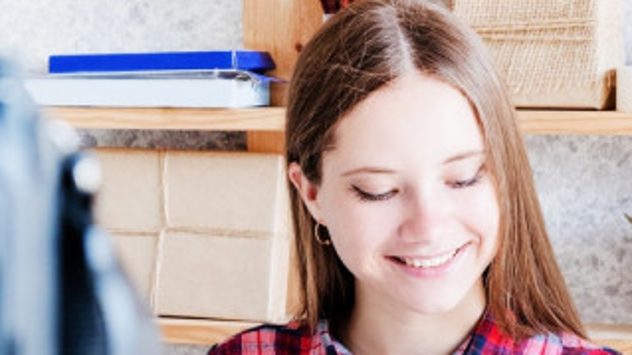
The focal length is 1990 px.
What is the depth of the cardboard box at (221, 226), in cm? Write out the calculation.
Endpoints: (221, 153), (221, 319)
Real size ≈ 19.2 cm
Size in the image = 319 − 153 = 166 px
Depth = focal length × real size ÷ size in the image = 1990 × 19.2 ÷ 166 = 230.2 cm
